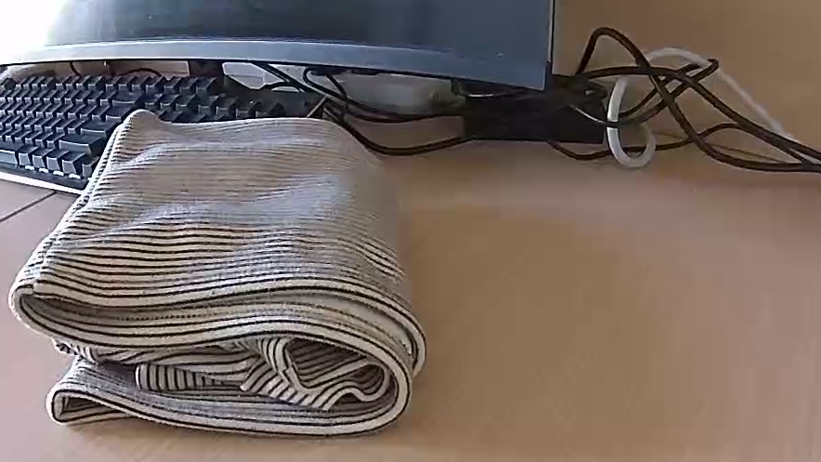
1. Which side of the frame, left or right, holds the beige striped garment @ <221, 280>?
left
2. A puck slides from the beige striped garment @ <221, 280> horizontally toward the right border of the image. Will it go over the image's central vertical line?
yes
